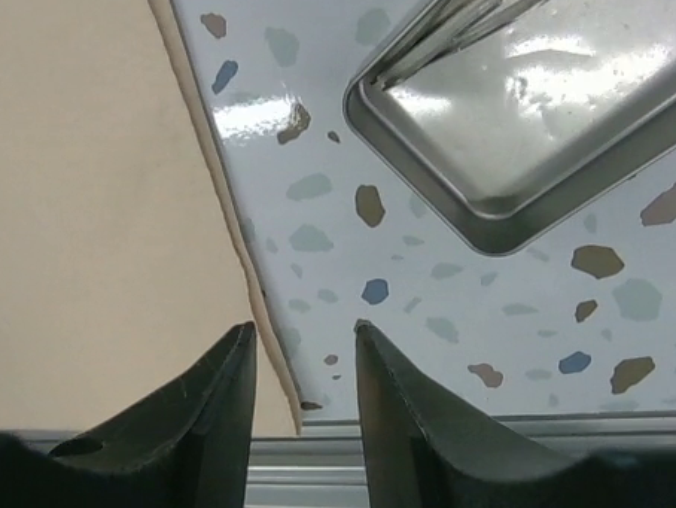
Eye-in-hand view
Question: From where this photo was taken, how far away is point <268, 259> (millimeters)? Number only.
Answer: 279

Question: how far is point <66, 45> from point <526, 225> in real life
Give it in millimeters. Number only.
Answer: 196

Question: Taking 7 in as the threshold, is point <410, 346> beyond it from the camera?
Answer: Yes.

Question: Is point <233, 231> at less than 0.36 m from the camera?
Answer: Yes.

